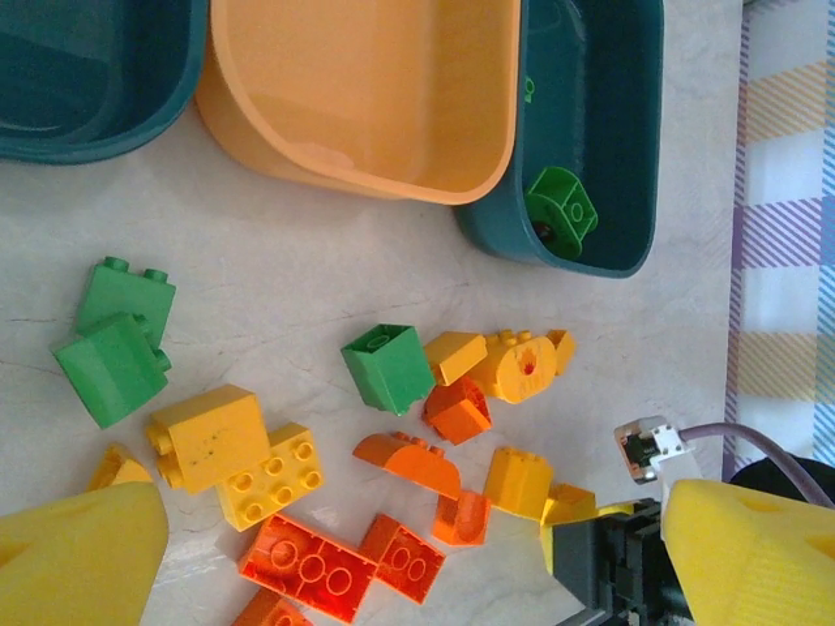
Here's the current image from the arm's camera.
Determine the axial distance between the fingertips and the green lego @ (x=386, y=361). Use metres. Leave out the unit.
0.166
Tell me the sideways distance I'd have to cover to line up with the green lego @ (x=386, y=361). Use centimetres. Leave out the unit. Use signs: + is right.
-1.3
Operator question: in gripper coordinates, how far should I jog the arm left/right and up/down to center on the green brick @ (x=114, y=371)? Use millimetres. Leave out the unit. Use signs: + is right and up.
[-106, -25]
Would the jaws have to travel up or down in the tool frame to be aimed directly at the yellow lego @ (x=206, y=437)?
down
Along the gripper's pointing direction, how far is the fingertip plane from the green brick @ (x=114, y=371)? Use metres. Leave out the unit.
0.086
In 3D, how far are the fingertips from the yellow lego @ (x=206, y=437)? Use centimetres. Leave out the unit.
15.0
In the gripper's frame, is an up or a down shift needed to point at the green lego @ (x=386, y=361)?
down
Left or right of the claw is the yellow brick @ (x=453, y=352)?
right
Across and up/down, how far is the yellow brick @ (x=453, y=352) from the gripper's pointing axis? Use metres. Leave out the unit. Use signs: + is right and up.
[0.026, -0.082]
